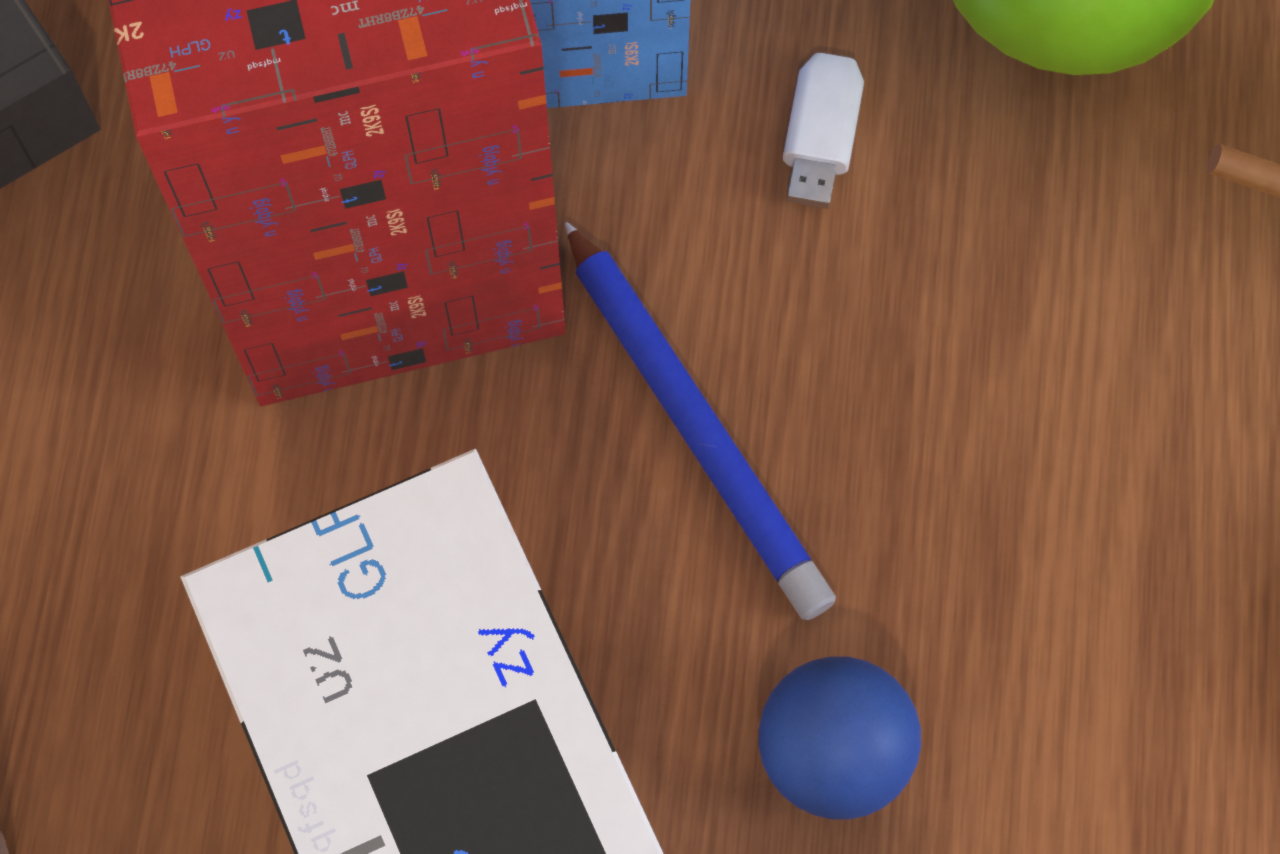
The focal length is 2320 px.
How far off is the spot at pixel 415,282 from whoever took this picture?

about 582 millimetres

what is distance of the plug at 822,127 to the camera

about 651 millimetres

Please tell me whether the box at 352,177 or the spot at pixel 1194,17 is farther from the camera.

the spot at pixel 1194,17

From where this photo was taken, how far away is the pen at 701,429?

about 621 millimetres

Is the spot at pixel 374,143 farther from the camera than the spot at pixel 3,131?

no

Depth estimate for the ball at 839,737, please.

about 563 millimetres

